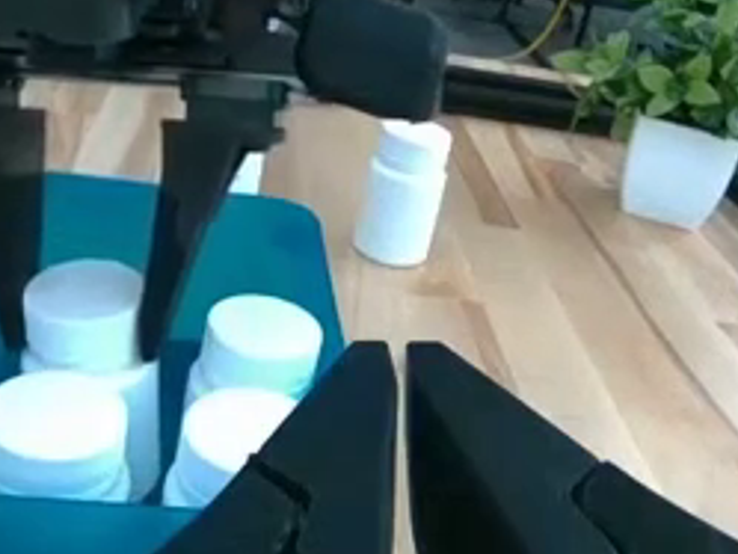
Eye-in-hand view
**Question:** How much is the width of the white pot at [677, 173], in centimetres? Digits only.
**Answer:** 6.0

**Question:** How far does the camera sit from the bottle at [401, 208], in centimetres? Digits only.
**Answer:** 48.8

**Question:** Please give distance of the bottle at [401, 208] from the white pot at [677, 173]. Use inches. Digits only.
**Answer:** 8.1

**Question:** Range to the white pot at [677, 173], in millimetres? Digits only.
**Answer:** 591

